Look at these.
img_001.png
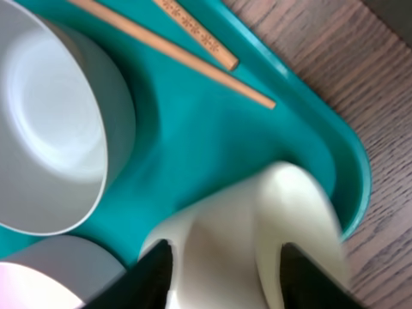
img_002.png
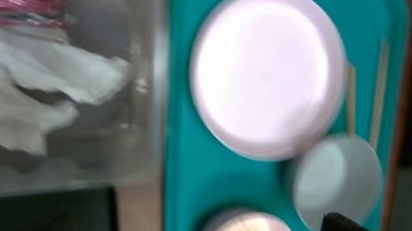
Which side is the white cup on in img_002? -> right
